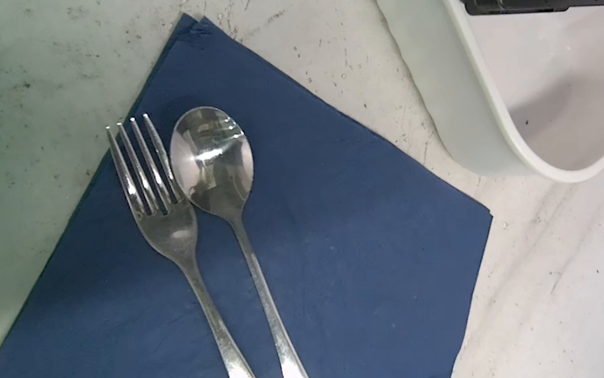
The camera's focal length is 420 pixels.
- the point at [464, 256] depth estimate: 24.5 cm
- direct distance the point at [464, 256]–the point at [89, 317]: 19.2 cm
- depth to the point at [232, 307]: 20.3 cm
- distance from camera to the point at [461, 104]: 21.5 cm
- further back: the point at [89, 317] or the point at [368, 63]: the point at [368, 63]
